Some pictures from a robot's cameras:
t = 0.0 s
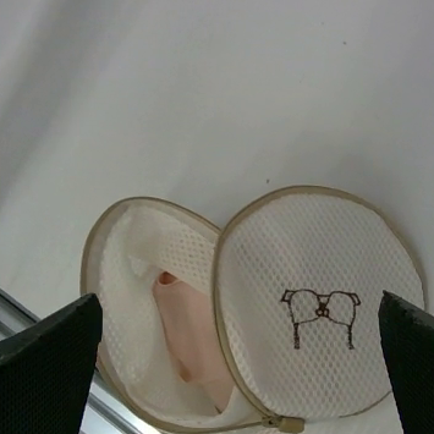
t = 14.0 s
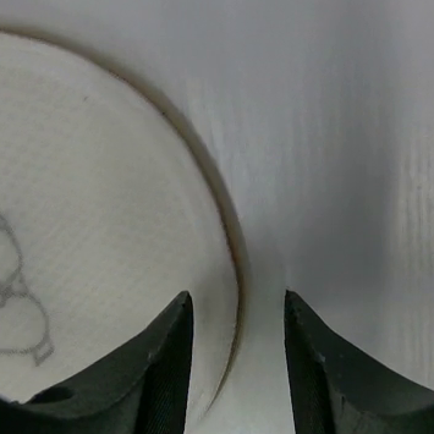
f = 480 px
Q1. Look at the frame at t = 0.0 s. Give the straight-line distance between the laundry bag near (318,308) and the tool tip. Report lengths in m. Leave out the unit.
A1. 0.176

